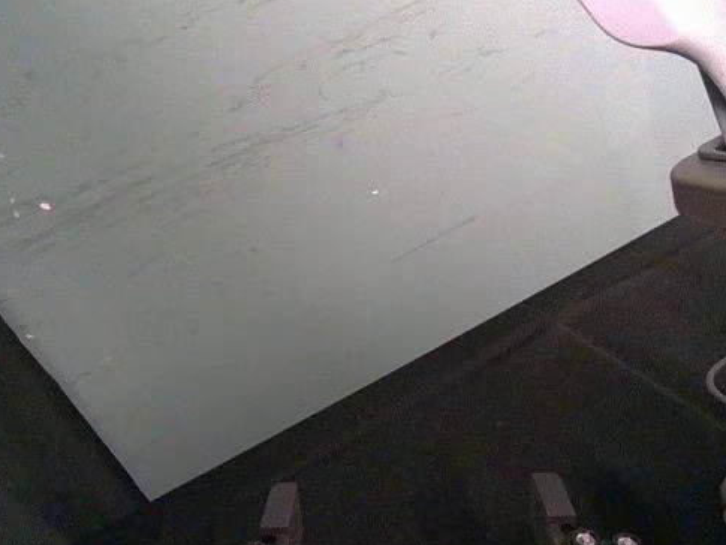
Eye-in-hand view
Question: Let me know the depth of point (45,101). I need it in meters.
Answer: Approx. 0.584 m

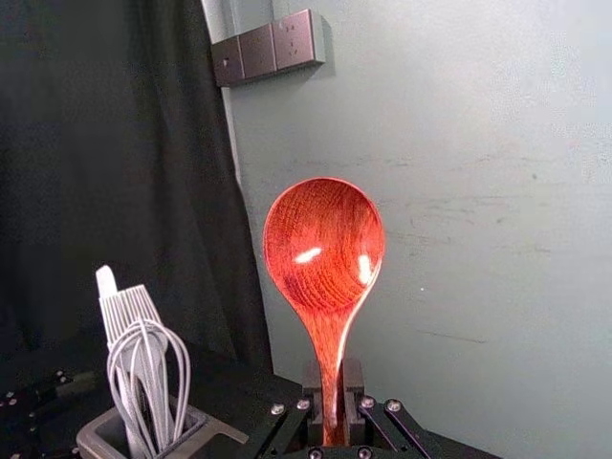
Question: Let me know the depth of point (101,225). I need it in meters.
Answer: Approx. 0.756 m

